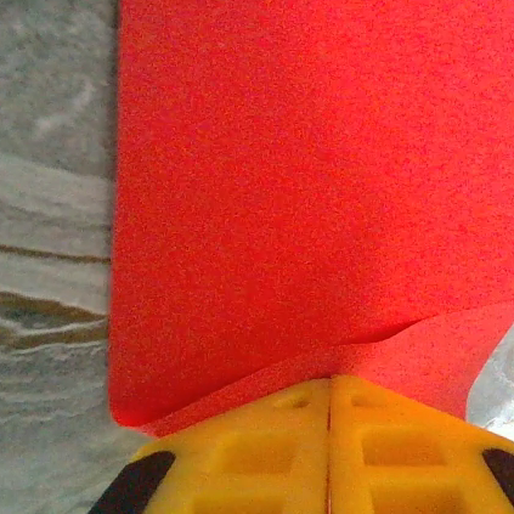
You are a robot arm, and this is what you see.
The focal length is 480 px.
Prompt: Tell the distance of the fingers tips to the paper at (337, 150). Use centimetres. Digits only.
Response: 5.4

